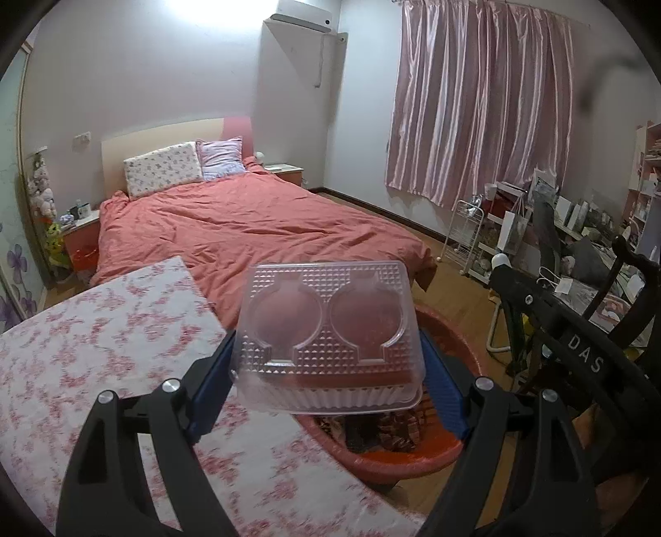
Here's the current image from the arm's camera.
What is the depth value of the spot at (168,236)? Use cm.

104 centimetres

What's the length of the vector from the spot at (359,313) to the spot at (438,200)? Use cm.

237 centimetres

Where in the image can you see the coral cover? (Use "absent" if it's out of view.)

(248,223)

